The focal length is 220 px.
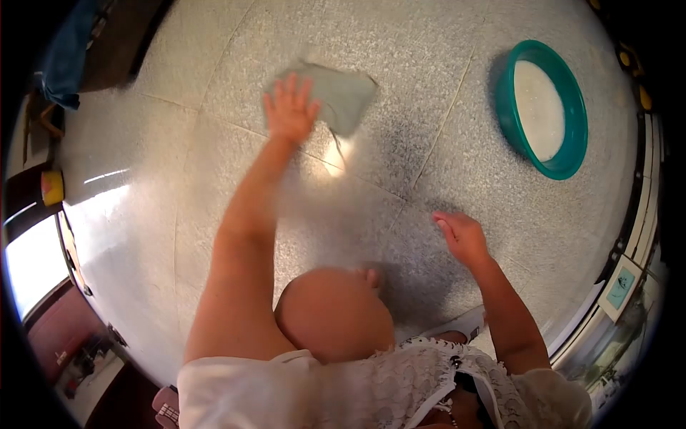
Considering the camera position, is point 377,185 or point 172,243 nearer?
point 377,185

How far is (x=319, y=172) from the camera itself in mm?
503

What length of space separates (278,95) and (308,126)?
0.375ft

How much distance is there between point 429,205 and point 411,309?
33.1cm

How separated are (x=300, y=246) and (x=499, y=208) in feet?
1.841

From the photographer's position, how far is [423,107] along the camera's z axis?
0.439 meters

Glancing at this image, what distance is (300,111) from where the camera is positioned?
16.98 inches

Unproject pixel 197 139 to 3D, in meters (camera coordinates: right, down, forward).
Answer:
(-0.402, -0.206, 0.504)

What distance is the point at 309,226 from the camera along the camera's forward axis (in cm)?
54.4

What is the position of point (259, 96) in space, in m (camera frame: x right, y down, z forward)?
(-0.195, -0.283, 0.457)

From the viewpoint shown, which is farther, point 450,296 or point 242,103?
point 450,296

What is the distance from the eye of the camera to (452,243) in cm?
39.4

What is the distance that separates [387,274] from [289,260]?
26.6cm

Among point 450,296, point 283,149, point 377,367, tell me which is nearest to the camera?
point 377,367

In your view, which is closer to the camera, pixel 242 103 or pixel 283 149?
pixel 283 149

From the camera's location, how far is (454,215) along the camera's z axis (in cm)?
40.9

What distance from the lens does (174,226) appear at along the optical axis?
59.1cm

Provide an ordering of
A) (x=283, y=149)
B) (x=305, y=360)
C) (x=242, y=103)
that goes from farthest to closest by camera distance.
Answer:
(x=242, y=103) > (x=283, y=149) > (x=305, y=360)

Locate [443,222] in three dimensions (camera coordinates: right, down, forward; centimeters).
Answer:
(20.9, 2.1, 40.9)

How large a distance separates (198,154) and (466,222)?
694 mm

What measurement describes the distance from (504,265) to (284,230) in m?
0.694

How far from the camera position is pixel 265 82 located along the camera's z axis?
0.448 m

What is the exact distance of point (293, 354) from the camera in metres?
0.145
